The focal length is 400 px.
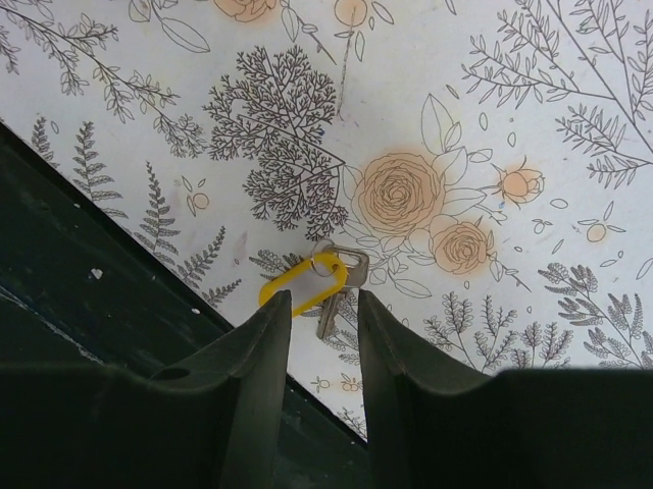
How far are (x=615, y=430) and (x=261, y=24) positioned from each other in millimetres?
170

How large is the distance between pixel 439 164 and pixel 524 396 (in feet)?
0.519

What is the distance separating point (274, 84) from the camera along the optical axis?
0.166 meters

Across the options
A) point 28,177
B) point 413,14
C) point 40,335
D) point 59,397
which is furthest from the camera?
point 40,335

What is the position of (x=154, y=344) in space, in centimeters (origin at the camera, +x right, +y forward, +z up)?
(-9.3, 21.6, -5.2)

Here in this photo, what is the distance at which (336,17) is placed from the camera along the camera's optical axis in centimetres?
15.7

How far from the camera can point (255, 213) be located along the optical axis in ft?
0.612

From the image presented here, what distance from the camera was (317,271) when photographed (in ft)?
0.636

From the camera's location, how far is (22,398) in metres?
0.032

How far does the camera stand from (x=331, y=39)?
0.523 feet

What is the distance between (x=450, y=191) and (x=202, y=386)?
15.1cm

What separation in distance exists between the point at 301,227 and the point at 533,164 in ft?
0.356

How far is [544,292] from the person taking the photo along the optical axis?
0.666 feet

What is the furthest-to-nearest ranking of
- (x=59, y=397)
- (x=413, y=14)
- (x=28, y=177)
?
(x=28, y=177) > (x=413, y=14) > (x=59, y=397)

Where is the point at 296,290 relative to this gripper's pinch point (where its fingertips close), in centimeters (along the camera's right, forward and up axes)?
(-1.4, 4.9, -0.2)

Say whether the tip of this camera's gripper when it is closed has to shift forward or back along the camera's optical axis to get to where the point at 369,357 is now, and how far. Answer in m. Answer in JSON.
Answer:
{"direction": "back", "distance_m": 0.040}

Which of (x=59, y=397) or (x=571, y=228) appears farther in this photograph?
(x=571, y=228)

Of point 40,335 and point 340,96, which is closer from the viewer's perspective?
point 340,96

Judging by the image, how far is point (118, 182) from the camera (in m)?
0.181

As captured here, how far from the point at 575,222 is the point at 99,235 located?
0.229 m

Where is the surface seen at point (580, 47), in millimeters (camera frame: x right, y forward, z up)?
(103, 161, 82)

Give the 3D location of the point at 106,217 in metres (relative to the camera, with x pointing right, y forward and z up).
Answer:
(-0.105, 0.190, 0.015)

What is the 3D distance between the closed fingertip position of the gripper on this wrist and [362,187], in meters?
0.060

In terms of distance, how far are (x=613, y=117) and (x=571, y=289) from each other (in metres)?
0.084

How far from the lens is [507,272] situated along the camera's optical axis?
19.9cm

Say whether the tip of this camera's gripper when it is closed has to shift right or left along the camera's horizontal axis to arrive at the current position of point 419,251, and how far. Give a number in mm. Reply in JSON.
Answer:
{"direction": "right", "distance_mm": 46}
